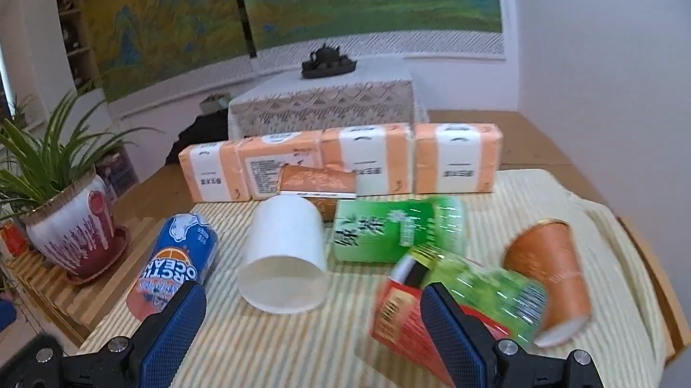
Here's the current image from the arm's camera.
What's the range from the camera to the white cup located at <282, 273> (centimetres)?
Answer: 23.2 cm
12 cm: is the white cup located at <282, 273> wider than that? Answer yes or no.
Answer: no
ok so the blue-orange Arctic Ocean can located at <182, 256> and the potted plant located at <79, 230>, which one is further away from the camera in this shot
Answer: the potted plant
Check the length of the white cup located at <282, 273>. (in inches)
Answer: 4.4 in
